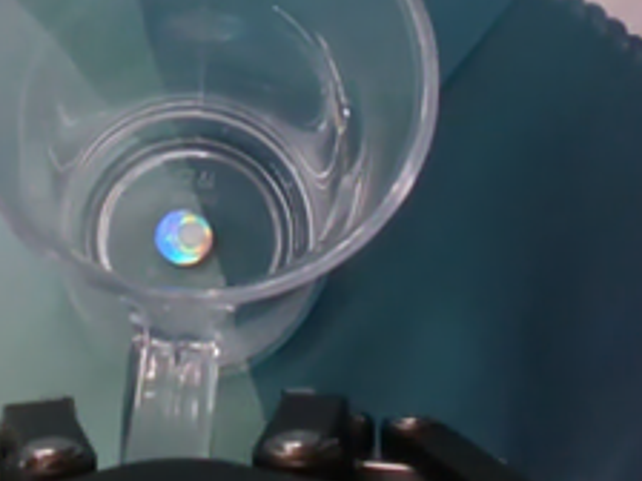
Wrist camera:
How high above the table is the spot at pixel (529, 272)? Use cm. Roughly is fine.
It's 0 cm up.
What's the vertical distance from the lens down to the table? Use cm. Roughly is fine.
The camera is at 35 cm.
